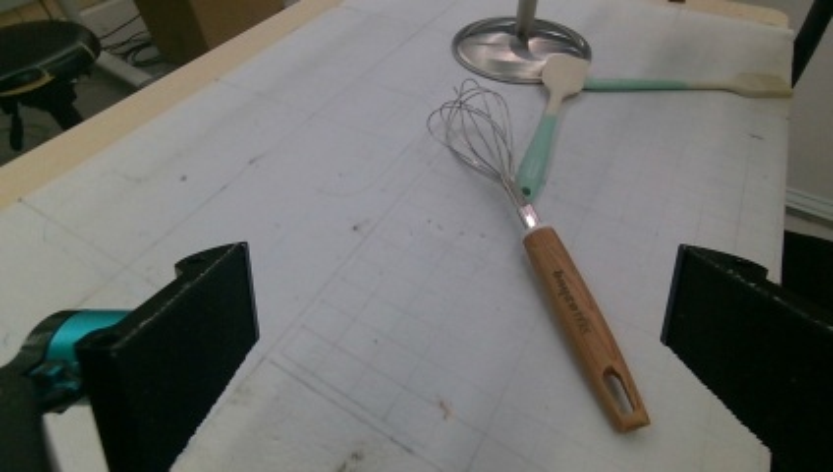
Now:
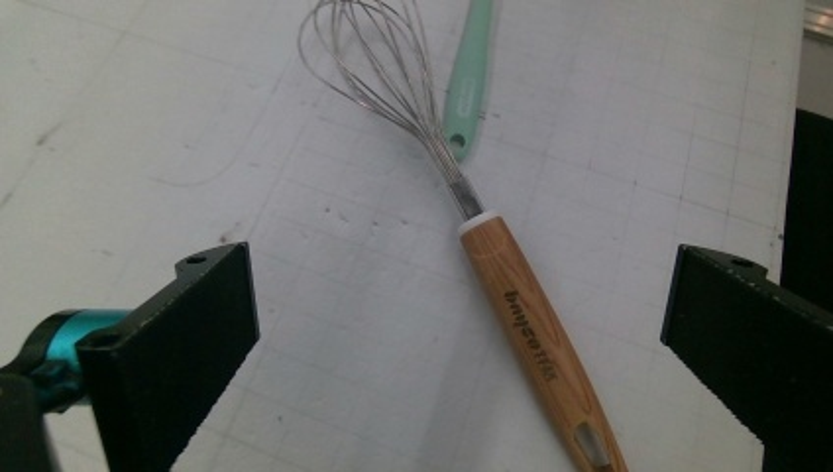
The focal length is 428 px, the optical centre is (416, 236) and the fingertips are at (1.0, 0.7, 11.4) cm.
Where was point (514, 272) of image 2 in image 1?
[561, 259]
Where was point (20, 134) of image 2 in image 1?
[239, 157]
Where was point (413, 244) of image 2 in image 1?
[488, 249]
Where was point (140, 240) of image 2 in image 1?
[299, 222]
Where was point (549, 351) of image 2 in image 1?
[584, 312]
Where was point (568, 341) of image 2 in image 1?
[600, 312]
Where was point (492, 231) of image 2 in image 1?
[546, 233]
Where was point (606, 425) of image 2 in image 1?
[628, 373]
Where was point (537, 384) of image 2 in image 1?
[574, 338]
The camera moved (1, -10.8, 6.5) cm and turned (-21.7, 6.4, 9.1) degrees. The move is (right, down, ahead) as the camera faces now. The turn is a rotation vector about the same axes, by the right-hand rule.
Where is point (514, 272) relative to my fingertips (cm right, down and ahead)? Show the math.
Match in image 1: (561, 259)
Lens distortion: small
Without the rotation = (561, 259) rotated by (21.7, -6.4, -9.1) degrees = (505, 73)
Shift in y = 73 - 272 = -199 px
Pixels from centre = 73 - 236 = -163 px
Depth = (focal length · move down - pixels from centre · move ahead) / shift = (428 · (-10.8) - (-163) · 6.5) / (-199) = (-4622.4 - (-1059.5)) / (-199) = -3562.9 / (-199) = 17.9 cm
Right of the camera = (x - centre x) · depth / focal length = (514 - 416) · 17.9 / 428 = 4.1 cm
Down from the camera = (y - centre y) · depth / focal length = (272 - 236) · 17.9 / 428 = 1.5 cm
Offset = (right, down, depth) - fingertips = (4.1, 1.5, 17.9) - (1.0, 0.7, 11.4) = (3.1, 0.8, 6.5) cm
Between the fingers? no
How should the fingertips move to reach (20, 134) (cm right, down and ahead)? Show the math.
Match in image 1: (239, 157)
Lens distortion: small
Without the rotation = (239, 157) rotated by (21.7, -6.4, -9.1) degrees = (120, -1)
Shift in y = -1 - 134 = -135 px
Pixels from centre = -1 - 236 = -237 px
Depth = (focal length · move down - pixels from centre · move ahead) / shift = (428 · (-10.8) - (-237) · 6.5) / (-135) = (-4622.4 - (-1540.5)) / (-135) = -3081.9 / (-135) = 22.8 cm
Right of the camera ≈ -21.3 cm
Down from the camera ≈ -5.5 cm
Offset = (right, down, depth) - fingertips = (-21.3, -5.5, 22.8) - (1.0, 0.7, 11.4) = (-22.3, -6.2, 11.4) cm
Between the fingers? no
